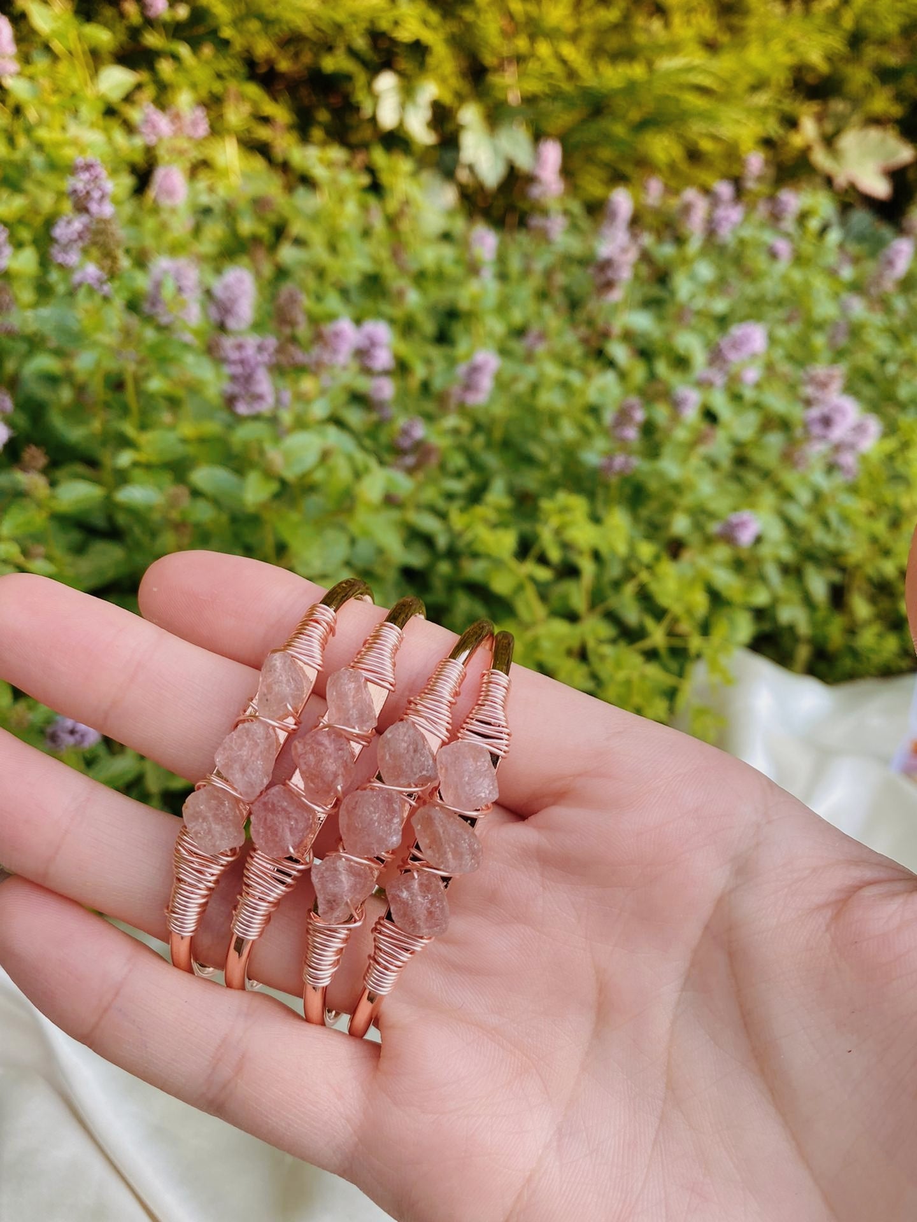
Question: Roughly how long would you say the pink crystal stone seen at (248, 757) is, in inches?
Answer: 0.4 in

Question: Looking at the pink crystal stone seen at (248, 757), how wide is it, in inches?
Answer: 0.3 in

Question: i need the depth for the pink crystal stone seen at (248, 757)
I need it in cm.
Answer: 16.5 cm

